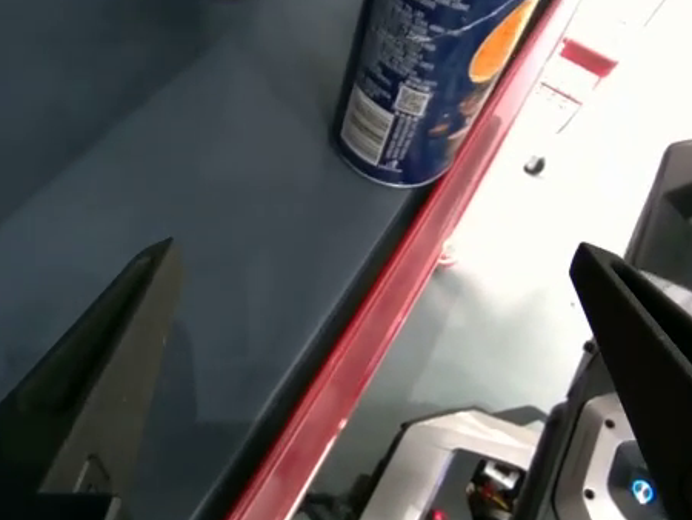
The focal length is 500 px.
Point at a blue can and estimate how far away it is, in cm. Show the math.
Pixel: (419, 86)
Edge pixels: (362, 41), (483, 102)
Apparent span = √((483 − 362)² + (102 − 41)²) = 136 px
Physical span ≈ 6.1 cm
Depth = focal length × physical span ÷ apparent span = 500 × 6.1 ÷ 136 = 22.4 cm
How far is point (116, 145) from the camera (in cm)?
24.6
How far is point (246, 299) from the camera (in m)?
0.216
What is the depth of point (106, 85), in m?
0.263
